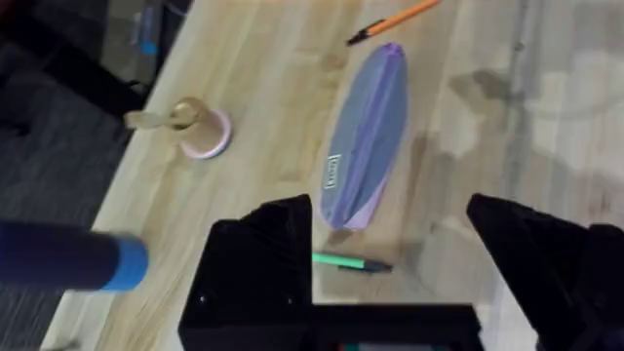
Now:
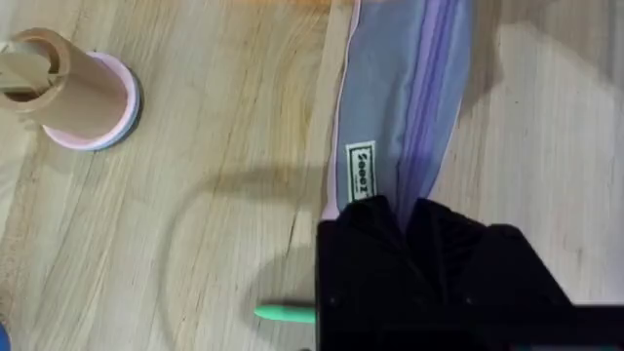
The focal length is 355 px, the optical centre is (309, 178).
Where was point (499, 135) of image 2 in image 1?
[432, 159]
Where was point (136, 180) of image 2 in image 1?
[223, 176]
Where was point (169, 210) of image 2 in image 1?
[238, 192]
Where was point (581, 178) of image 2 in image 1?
[482, 188]
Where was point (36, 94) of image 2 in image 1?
[187, 126]
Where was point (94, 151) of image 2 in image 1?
[204, 159]
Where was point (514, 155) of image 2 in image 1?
[440, 172]
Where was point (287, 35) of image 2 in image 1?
[313, 100]
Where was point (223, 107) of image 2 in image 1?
[274, 139]
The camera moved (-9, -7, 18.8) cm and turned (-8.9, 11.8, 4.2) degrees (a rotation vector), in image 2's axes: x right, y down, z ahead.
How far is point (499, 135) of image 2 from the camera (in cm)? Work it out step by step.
Match in image 1: (432, 159)
Lens distortion: small
Without the rotation = (432, 159) rotated by (8.9, -11.8, -4.2) degrees = (353, 99)
Parallax in x = 353 - 499 = -146 px
Pixels from centre = 353 - 309 = 44 px
Depth = (focal length * move right - pixels from centre * move ahead) / parallax = (355 * (-9) - 44 * 18.8) / (-146) = (-3195 - 827.2) / (-146) = -4022.2 / (-146) = 27.5 cm
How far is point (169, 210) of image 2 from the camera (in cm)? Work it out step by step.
Match in image 1: (238, 192)
Lens distortion: small
Without the rotation = (238, 192) rotated by (8.9, -11.8, -4.2) degrees = (156, 144)
Parallax in y = 144 - 210 = -66 px
Pixels from centre = 144 - 178 = -34 px
Depth = (focal length * move down - pixels from centre * move ahead) / parallax = (355 * (-7) - (-34) * 18.8) / (-66) = (-2485 - (-639.2)) / (-66) = -1845.8 / (-66) = 28.0 cm
